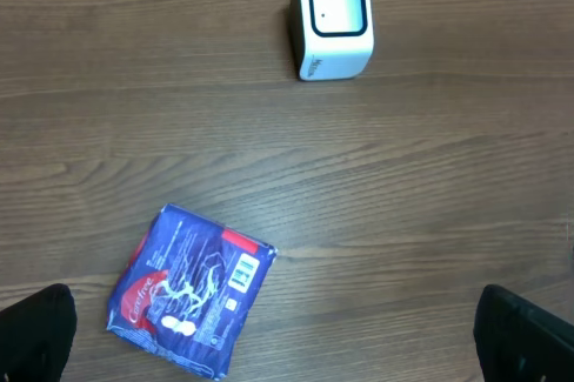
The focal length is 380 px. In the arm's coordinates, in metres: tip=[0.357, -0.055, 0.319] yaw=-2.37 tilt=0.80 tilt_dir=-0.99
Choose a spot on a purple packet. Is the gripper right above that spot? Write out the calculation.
Purple packet: pixel (189, 282)
Where the gripper would land: (210, 302)
Error right in the picture ~ -0.019 m
Error up in the picture ~ 0.017 m
Picture right, in the arm's axes = (cos(yaw), sin(yaw)) = (cos(-2.37), sin(-2.37)) = (-0.717, -0.697)
Picture up, in the arm's axes = (-sin(yaw), cos(yaw)) = (0.697, -0.717)
Move = error right * picture right + error up * picture up = -0.019 * (-0.717, -0.697) + 0.017 * (0.697, -0.717) = (0.025, 0.001) m
Target = tip + move = (0.357, -0.055) + (0.025, 0.001) = (0.382, -0.054) m
Length of the move = sqrt(0.025**2 + 0.001**2) = 0.025 m
Lined up (within 0.02 m)? 0.025 >= 0.02, so no
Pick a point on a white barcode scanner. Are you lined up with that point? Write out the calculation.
White barcode scanner: pixel (331, 1)
Where the gripper would land: (210, 302)
Error right in the picture ~ 0.121 m
Error up in the picture ~ 0.337 m
Picture right, in the arm's axes = (cos(yaw), sin(yaw)) = (cos(-2.37), sin(-2.37)) = (-0.717, -0.697)
Picture up, in the arm's axes = (-sin(yaw), cos(yaw)) = (0.697, -0.717)
Move = error right * picture right + error up * picture up = 0.121 * (-0.717, -0.697) + 0.337 * (0.697, -0.717) = (0.148, -0.326) m
Target = tip + move = (0.357, -0.055) + (0.148, -0.326) = (0.505, -0.381) m
Length of the move = sqrt(0.148**2 + (-0.326)**2) = 0.358 m
Lined up (within 0.02 m)? 0.358 >= 0.02, so no
